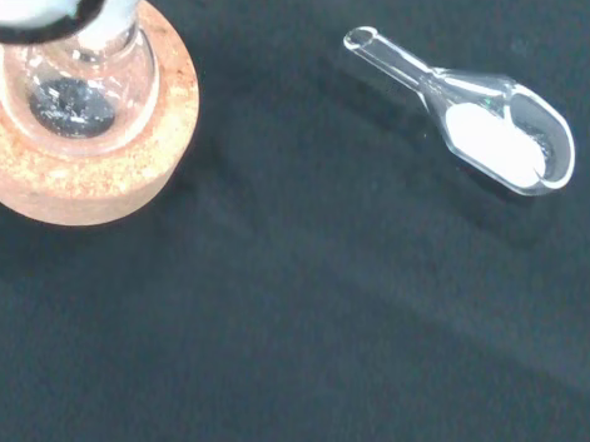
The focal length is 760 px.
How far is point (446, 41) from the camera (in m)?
0.332
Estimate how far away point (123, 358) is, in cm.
25.6
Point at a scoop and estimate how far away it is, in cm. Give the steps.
Position in the image: (497, 125)
Endpoints: (349, 33), (572, 172)
Apparent size = sqrt((572 - 349)**2 + (172 - 33)**2) = 263 px
Real size ~ 10.8 cm
Distance from the camera = focal length * real size / apparent size = 760 * 10.8 / 263 = 31.2 cm
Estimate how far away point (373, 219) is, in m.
0.300
